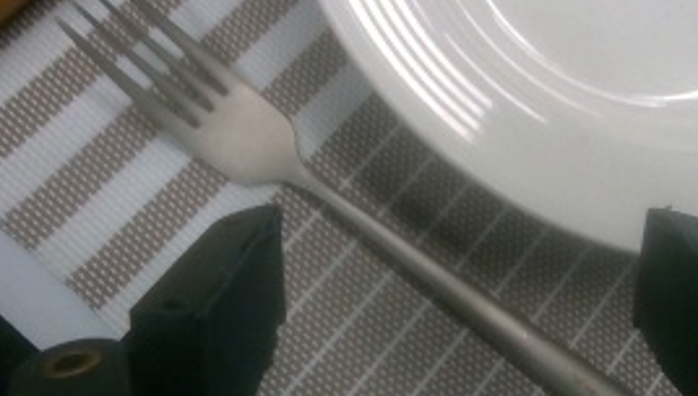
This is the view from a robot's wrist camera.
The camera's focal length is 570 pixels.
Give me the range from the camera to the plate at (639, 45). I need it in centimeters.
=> 16.5
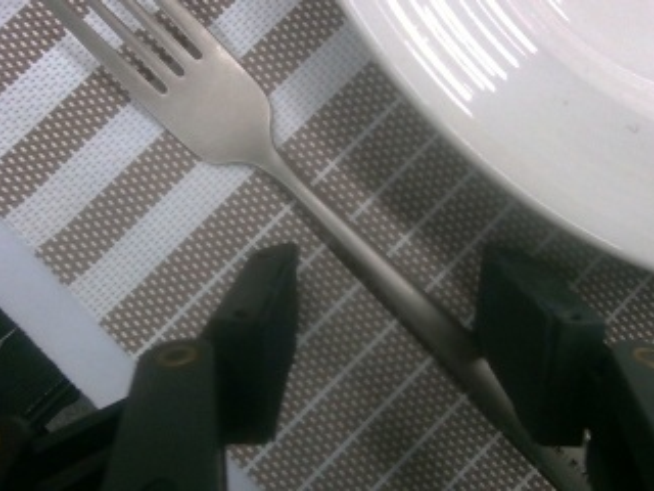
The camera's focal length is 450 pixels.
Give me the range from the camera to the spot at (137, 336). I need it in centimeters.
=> 11.1
